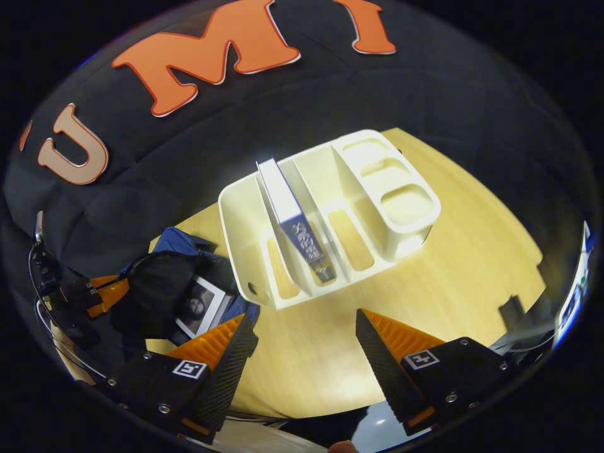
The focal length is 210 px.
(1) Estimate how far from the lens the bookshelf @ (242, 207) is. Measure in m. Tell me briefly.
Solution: About 0.411 metres.
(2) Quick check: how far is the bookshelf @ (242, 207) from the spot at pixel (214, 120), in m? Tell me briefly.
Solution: roughly 0.254 metres
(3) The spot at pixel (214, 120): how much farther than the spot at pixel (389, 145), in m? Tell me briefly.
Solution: 0.060 metres more distance.
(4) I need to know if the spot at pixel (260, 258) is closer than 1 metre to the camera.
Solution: yep
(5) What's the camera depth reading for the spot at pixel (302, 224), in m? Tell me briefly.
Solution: Estimated at 0.222 metres.
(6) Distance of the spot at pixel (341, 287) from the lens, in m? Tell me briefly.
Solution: Depth: 0.365 metres.
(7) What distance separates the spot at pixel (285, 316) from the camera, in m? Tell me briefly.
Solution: Roughly 0.366 metres.
